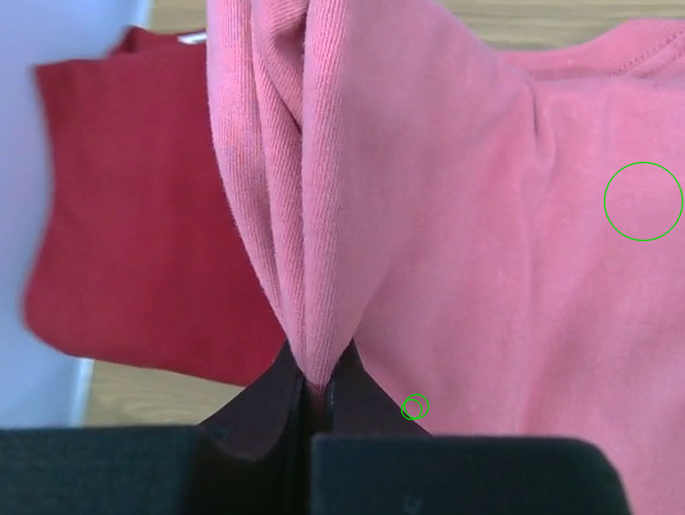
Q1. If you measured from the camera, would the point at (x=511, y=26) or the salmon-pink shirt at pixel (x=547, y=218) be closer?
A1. salmon-pink shirt at pixel (x=547, y=218)

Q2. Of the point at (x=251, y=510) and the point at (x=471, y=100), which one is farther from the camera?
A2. point at (x=471, y=100)

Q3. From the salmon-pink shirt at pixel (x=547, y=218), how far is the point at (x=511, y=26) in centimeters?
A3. 10.1

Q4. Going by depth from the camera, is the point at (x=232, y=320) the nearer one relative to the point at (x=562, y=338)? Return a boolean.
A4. false

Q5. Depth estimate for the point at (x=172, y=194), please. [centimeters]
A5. 29.0

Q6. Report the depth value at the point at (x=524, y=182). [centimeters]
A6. 20.8

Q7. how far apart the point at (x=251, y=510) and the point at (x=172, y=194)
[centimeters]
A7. 26.4

